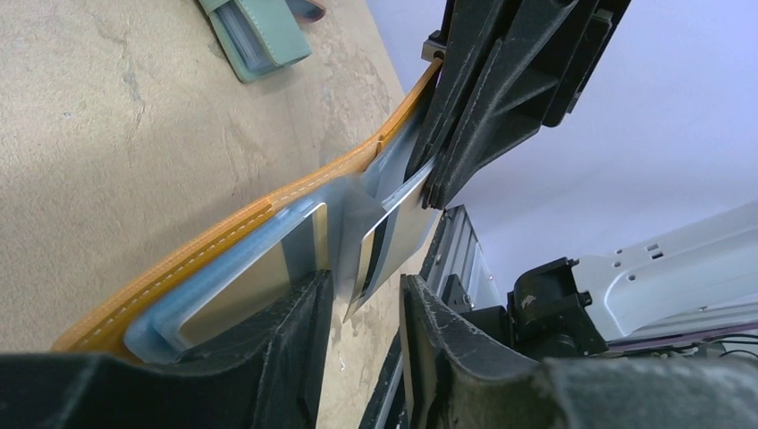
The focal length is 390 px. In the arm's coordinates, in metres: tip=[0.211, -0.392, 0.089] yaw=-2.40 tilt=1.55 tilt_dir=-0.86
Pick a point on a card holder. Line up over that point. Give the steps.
Card holder: at (261, 39)
Spot straight below the gripper: (364, 280)
Error right in the image ≈ -0.052 m
Error up in the image ≈ 0.152 m
Image right, in the arm's axes = (cos(yaw), sin(yaw)) = (cos(-2.40), sin(-2.40)) = (-0.737, -0.675)
Image up, in the arm's axes = (-sin(yaw), cos(yaw)) = (0.675, -0.737)
Move = error right · image right + error up · image up = -0.052 · (-0.737, -0.675) + 0.152 · (0.675, -0.737) = (0.141, -0.077) m
New position = tip + move = (0.211, -0.392) + (0.141, -0.077) = (0.352, -0.469) m
Length of the move = √(0.141² + (-0.077)²) = 0.161 m
Lined up before the move (within 0.02 m)? 0.161 ≥ 0.02, so no
